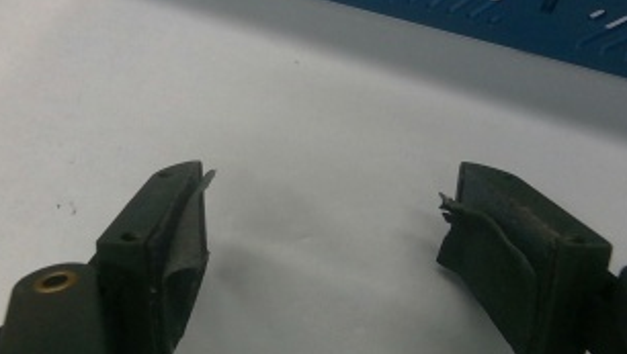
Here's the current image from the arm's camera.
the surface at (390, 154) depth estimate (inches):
5.1
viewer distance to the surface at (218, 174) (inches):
5.1
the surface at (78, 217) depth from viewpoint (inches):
4.9
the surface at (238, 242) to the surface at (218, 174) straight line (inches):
0.9
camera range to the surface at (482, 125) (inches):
5.3
